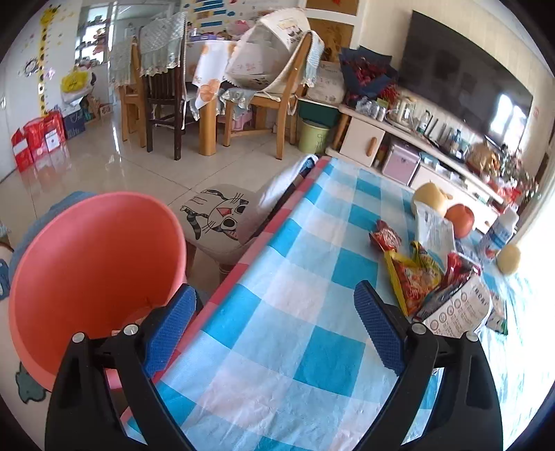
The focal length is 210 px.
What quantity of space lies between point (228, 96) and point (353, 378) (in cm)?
149.4

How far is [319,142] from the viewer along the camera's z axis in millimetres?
1482

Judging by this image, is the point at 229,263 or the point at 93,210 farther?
the point at 229,263

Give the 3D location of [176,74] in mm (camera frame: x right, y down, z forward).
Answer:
(-535, -830, 849)

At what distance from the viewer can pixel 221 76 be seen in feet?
3.28

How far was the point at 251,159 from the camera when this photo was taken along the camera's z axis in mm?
1381

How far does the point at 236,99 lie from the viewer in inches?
47.44

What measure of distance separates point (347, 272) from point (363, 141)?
1.31 m

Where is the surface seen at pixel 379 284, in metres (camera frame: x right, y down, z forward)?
(0.127, 0.070, 0.227)

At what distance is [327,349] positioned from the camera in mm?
166

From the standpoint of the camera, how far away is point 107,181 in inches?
40.68

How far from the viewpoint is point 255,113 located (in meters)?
1.77

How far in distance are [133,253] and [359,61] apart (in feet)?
5.31

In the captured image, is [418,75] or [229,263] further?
[418,75]

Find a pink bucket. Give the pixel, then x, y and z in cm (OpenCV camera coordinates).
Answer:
(94, 264), at (-24.9, 5.2, 21.3)

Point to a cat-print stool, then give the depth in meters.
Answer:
[219, 219], 0.541 meters

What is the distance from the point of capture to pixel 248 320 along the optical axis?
0.572 feet

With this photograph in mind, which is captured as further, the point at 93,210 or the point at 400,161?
the point at 400,161

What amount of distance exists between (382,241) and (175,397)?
0.933 feet
